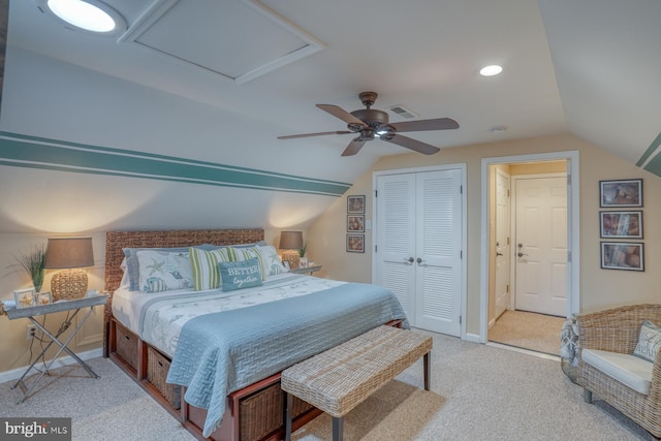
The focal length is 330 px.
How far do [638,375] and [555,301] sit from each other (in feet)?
9.98

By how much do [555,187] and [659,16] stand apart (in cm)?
448

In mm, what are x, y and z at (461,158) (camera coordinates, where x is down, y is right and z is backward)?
(-741, 1561, -3959)

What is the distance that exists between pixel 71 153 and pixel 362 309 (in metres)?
2.58

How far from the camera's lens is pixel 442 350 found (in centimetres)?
357

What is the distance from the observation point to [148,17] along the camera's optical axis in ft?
5.00

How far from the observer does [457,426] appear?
7.45 feet

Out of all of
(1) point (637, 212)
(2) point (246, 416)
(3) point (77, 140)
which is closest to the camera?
(2) point (246, 416)

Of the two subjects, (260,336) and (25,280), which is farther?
(25,280)

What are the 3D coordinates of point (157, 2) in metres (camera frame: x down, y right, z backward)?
(-0.94, -0.75, -1.43)

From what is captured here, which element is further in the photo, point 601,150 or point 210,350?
point 601,150

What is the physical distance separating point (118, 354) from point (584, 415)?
397 centimetres

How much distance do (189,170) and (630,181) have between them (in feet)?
13.5

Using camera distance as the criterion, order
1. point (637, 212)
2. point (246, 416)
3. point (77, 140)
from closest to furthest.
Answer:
point (246, 416), point (77, 140), point (637, 212)

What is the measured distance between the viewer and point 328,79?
2174 mm

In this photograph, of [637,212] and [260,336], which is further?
[637,212]

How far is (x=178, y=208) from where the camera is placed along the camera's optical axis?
3607 millimetres

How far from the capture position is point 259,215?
452 cm

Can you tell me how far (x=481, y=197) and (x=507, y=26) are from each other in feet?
8.27

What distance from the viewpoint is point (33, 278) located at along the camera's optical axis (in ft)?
9.46

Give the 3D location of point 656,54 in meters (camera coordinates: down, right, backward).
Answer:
(-0.62, 1.21, -1.23)

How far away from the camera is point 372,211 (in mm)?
4688

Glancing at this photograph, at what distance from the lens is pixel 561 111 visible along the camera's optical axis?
2.69m
